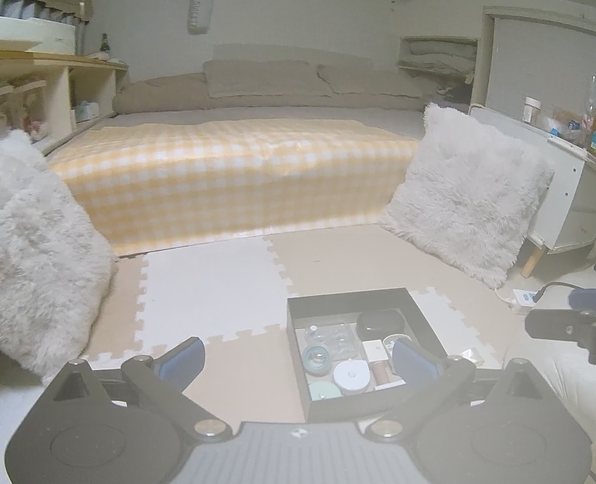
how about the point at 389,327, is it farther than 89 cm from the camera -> no
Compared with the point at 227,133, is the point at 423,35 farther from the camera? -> yes
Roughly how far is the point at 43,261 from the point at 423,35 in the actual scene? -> 242.3 cm
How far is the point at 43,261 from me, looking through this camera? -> 32.6 cm
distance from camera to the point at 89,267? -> 43.0 cm
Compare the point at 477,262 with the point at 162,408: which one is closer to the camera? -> the point at 162,408
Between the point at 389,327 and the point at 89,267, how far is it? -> 51.8 cm
